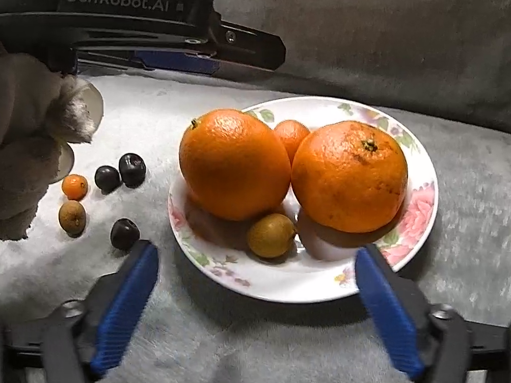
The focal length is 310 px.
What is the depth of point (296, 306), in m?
0.16
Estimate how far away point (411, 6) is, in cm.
22.3
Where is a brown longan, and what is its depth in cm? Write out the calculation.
Location: (271, 235)
Endpoints: (254, 253), (289, 219)
Span in pixels = √((289 − 254)² + (253 − 219)²) = 49 px
Actual span ≈ 2.9 cm
Distance = focal length × actual span ÷ span in pixels = 310 × 2.9 ÷ 49 = 18.3 cm
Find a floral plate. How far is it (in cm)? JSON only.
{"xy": [303, 285], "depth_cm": 15.2}
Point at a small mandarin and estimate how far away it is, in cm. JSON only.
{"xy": [290, 138], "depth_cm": 21.0}
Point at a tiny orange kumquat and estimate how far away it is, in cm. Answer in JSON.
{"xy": [75, 186], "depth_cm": 25.6}
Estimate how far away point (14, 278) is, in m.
0.20
